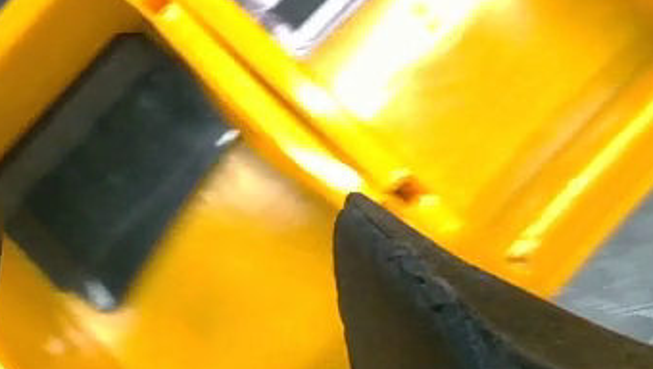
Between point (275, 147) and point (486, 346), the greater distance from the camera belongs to point (275, 147).
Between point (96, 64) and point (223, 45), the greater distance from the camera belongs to point (96, 64).
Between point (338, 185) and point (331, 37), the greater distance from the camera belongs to point (331, 37).
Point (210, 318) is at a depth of 31 cm.
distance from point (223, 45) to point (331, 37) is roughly 8 cm
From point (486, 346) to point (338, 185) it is 15 cm.
